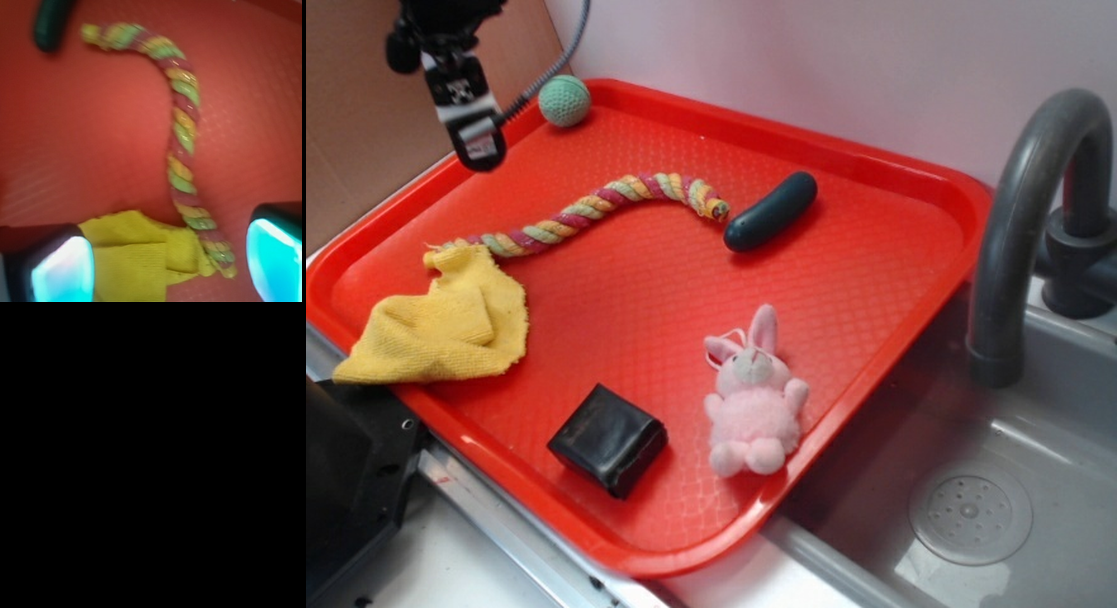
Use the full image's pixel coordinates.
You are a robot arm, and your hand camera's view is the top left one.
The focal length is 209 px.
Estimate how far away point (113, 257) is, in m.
0.152
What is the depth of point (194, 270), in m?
0.156
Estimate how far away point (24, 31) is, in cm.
15.4
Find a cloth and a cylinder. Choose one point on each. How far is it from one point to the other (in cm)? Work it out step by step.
Cloth: at (133, 254), depth: about 15.2 cm
Cylinder: at (51, 25), depth: about 13.8 cm
Difference in the image plane: about 17.5 cm
Depth difference = 15.2 - 13.8 = 1.4 cm
Total distance = sqrt(difference in the image plane^2 + depth difference^2) = sqrt(17.5^2 + 1.4^2) = 17.6 cm
